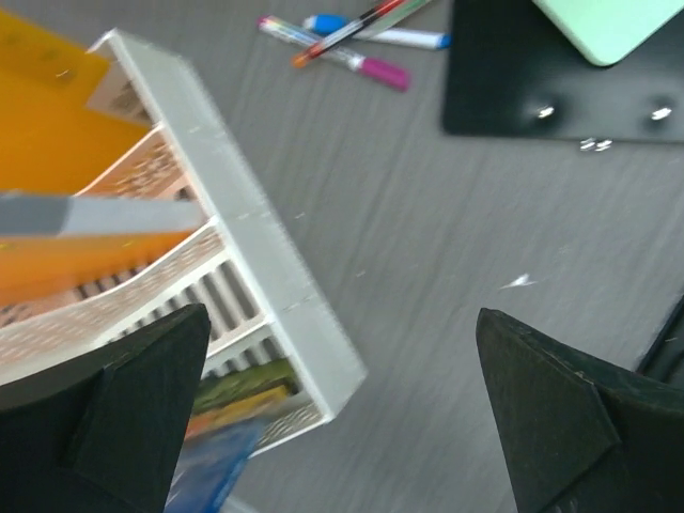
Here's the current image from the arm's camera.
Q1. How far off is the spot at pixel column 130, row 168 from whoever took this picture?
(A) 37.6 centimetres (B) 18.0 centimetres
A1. A

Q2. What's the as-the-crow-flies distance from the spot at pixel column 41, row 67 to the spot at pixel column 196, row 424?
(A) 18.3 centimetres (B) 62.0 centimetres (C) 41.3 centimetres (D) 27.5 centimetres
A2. D

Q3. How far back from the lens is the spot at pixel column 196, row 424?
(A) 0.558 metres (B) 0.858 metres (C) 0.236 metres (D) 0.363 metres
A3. D

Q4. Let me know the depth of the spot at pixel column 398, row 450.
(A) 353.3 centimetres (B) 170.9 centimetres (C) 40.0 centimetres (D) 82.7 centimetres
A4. C

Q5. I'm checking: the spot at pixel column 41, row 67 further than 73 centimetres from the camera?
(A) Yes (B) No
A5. B

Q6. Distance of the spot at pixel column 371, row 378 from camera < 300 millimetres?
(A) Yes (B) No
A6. B

